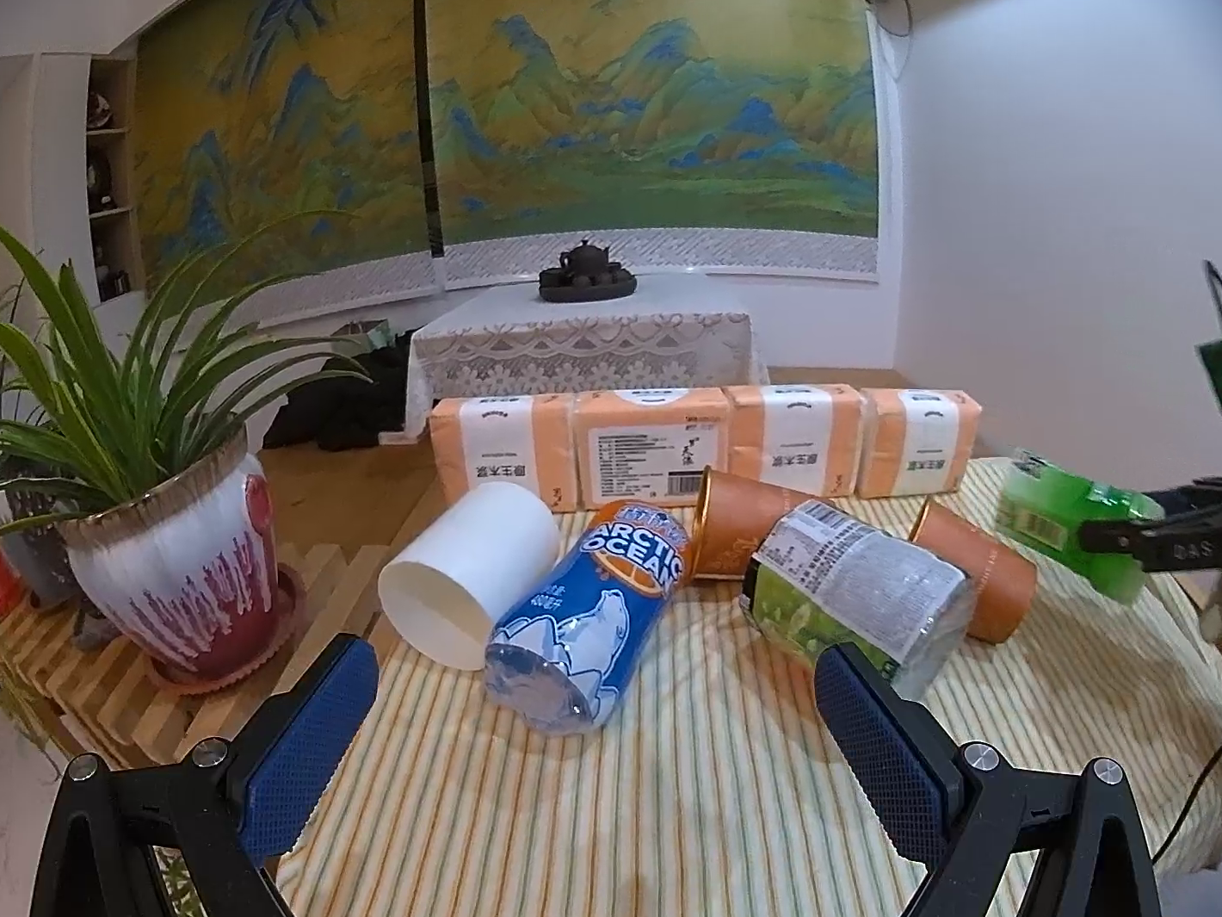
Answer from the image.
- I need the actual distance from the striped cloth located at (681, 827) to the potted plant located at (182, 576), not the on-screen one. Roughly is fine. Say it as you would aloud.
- twenty-eight centimetres
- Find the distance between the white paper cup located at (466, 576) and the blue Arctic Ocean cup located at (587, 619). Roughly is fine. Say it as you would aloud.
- six centimetres
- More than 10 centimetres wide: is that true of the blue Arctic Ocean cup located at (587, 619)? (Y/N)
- N
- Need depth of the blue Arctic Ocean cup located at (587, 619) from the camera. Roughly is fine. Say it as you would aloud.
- twenty-two centimetres
